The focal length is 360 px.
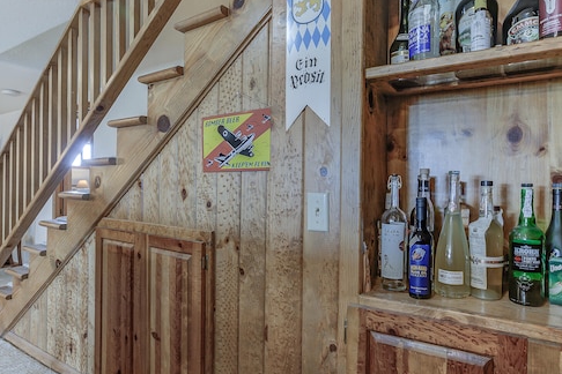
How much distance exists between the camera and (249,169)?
1387mm

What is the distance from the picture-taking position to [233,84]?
1.45 m

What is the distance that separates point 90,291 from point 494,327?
208cm

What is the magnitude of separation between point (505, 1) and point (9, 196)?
320 cm

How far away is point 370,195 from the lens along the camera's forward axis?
1.11 m

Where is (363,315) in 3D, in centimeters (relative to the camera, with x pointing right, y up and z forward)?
(24, -38, 102)

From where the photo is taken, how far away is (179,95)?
1.63 meters

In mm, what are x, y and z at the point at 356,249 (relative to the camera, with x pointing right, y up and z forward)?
(232, -190, 1066)

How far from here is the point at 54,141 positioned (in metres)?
2.41

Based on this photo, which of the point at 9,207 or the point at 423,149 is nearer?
the point at 423,149

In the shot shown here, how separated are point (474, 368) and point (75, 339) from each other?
224 cm

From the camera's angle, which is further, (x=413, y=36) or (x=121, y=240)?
(x=121, y=240)

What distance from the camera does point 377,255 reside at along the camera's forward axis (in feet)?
3.77

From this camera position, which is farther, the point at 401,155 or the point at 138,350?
the point at 138,350

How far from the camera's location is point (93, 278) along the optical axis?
2.13m

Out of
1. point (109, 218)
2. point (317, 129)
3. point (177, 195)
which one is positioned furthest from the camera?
point (109, 218)

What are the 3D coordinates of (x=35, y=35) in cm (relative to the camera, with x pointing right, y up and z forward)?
(-188, 117, 296)

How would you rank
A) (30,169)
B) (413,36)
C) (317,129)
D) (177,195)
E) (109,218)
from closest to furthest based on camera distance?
(413,36), (317,129), (177,195), (109,218), (30,169)

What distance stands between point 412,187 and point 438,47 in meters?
0.44

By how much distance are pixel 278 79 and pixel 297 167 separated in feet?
1.09

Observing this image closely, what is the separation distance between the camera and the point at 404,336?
0.94 metres

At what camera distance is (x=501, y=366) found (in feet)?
2.64

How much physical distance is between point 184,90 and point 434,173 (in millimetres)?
1106
